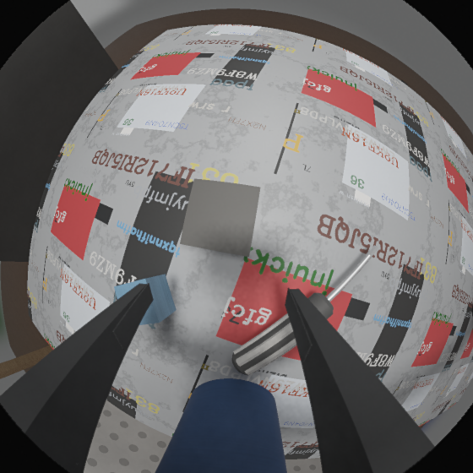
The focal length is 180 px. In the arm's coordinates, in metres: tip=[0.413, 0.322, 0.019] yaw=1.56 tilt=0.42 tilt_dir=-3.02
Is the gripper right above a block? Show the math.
Block: at (160, 296)
Spot straight below the gripper: (226, 283)
Offset right in the image ~ -0.043 m
Offset up in the image ~ -0.009 m
Image right, in the arm's axes = (cos(yaw), sin(yaw)) = (cos(1.56), sin(1.56)) = (0.011, 1.000)
Image up, in the arm's axes = (-sin(yaw), cos(yaw)) = (-1.000, 0.011)
Move = offset right * image right + offset up * image up = -0.043 * (0.011, 1.000) + (-0.009) * (-1.000, 0.011) = (0.009, -0.043) m
Target = tip + move = (0.413, 0.322) + (0.009, -0.043) = (0.422, 0.279) m
Distance to move = sqrt(0.009**2 + (-0.043)**2) = 0.044 m
Lined up (within 0.02 m)? 0.044 >= 0.02, so no
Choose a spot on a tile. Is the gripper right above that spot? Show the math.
Tile: at (220, 216)
Spot straight below the gripper: (226, 283)
Offset right in the image ~ -0.005 m
Offset up in the image ~ 0.047 m
Image right, in the arm's axes = (cos(yaw), sin(yaw)) = (cos(1.56), sin(1.56)) = (0.011, 1.000)
Image up, in the arm's axes = (-sin(yaw), cos(yaw)) = (-1.000, 0.011)
Move = offset right * image right + offset up * image up = -0.005 * (0.011, 1.000) + 0.047 * (-1.000, 0.011) = (-0.047, -0.004) m
Target = tip + move = (0.413, 0.322) + (-0.047, -0.004) = (0.366, 0.318) m
Distance to move = sqrt((-0.047)**2 + (-0.004)**2) = 0.047 m
Lined up (within 0.02 m)? 0.047 >= 0.02, so no
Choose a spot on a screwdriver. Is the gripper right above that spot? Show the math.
Screwdriver: at (283, 330)
Spot straight below the gripper: (226, 283)
Offset right in the image ~ 0.038 m
Offset up in the image ~ -0.029 m
Image right, in the arm's axes = (cos(yaw), sin(yaw)) = (cos(1.56), sin(1.56)) = (0.011, 1.000)
Image up, in the arm's axes = (-sin(yaw), cos(yaw)) = (-1.000, 0.011)
Move = offset right * image right + offset up * image up = 0.038 * (0.011, 1.000) + (-0.029) * (-1.000, 0.011) = (0.029, 0.038) m
Target = tip + move = (0.413, 0.322) + (0.029, 0.038) = (0.442, 0.360) m
Distance to move = sqrt(0.029**2 + 0.038**2) = 0.048 m
Lined up (within 0.02 m)? 0.048 >= 0.02, so no
